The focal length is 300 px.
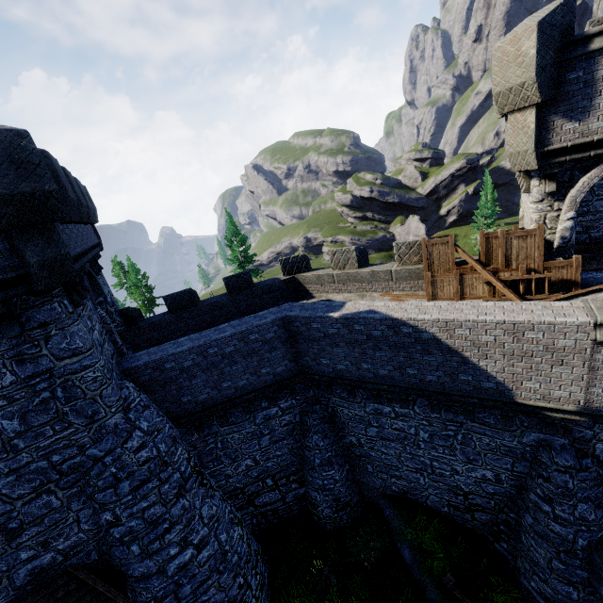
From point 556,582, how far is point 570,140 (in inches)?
513

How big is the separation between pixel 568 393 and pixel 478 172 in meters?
64.6

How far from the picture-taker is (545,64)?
7859mm

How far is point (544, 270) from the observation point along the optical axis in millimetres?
9828

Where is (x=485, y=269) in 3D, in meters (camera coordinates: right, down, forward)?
(6.27, -1.07, 10.26)

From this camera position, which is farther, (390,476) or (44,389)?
(390,476)

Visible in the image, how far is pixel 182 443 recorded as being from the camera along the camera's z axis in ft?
33.0

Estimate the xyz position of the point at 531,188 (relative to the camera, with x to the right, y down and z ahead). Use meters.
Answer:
(7.53, -3.68, 9.85)

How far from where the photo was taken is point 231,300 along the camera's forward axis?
14594 millimetres

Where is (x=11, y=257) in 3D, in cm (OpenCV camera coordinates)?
(-601, -91, 626)

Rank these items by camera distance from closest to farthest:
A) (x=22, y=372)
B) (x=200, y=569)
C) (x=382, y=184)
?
1. (x=22, y=372)
2. (x=200, y=569)
3. (x=382, y=184)

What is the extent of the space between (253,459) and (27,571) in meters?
7.39

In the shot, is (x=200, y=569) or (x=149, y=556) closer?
(x=149, y=556)

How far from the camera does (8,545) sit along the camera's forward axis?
7.76m

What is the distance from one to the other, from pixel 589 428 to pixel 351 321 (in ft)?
22.6

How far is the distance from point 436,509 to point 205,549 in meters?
9.04

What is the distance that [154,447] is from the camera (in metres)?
8.92

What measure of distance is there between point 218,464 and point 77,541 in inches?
203

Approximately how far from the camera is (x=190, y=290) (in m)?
14.2

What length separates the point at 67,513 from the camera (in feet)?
27.1

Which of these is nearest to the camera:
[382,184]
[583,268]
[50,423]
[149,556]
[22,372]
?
[22,372]

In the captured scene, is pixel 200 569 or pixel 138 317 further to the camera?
pixel 138 317

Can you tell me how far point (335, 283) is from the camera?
14125mm
